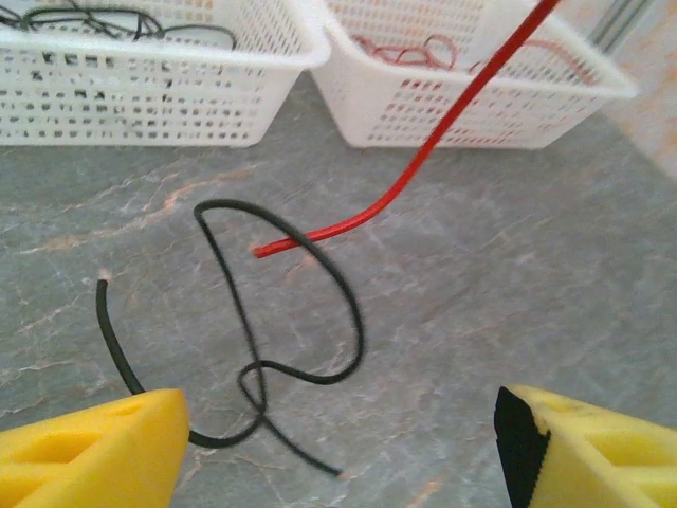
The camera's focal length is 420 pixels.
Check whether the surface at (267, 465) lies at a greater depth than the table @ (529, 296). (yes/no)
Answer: No
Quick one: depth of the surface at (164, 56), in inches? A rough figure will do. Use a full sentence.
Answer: The surface at (164, 56) has a depth from the camera of 10 inches.
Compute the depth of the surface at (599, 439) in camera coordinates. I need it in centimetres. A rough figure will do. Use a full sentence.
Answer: The surface at (599, 439) is at a depth of 7 centimetres.
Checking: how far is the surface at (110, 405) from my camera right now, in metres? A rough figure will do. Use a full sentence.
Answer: Measured from the camera, the surface at (110, 405) is 0.08 metres away.
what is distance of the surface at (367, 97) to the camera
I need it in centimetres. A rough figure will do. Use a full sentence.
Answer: Looking through the camera, the surface at (367, 97) is about 34 centimetres away.
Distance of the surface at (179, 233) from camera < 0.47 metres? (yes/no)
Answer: Yes
